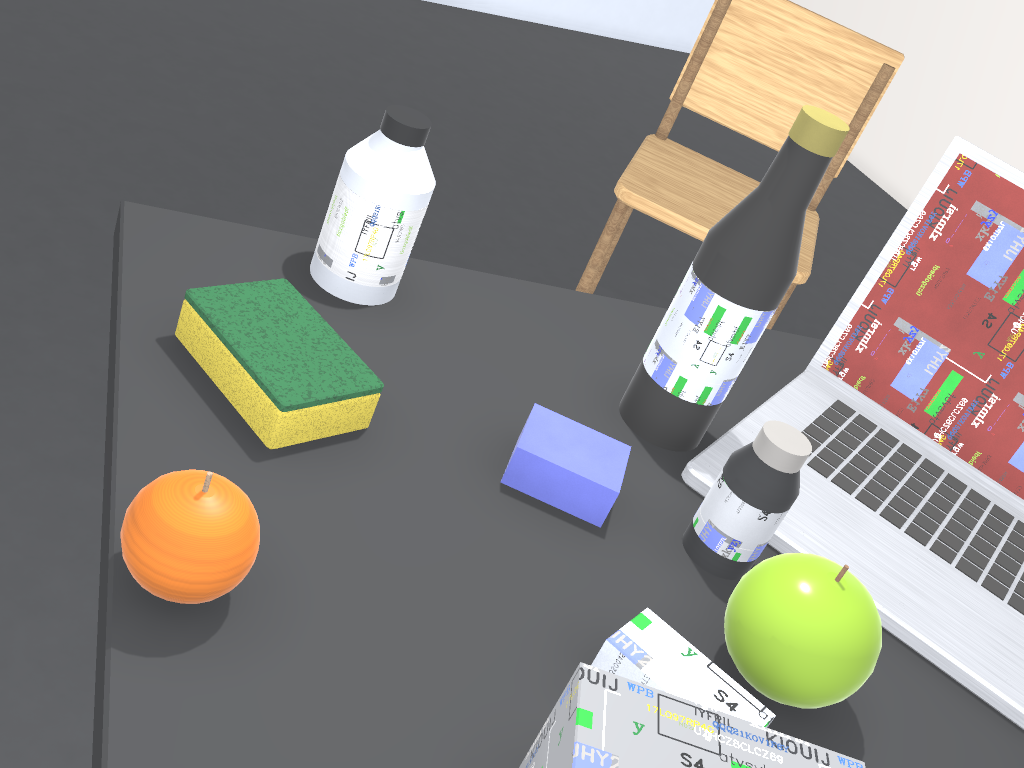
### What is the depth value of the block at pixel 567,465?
About 68.9 cm.

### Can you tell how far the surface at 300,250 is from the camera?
The camera is 82.8 cm from the surface at 300,250.

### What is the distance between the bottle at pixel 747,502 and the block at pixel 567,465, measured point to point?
I'd say 10.3 cm.

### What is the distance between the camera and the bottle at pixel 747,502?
Close to 67.5 cm.

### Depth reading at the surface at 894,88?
It's 463.9 cm away.

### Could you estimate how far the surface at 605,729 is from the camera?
Its depth is about 47.2 cm.

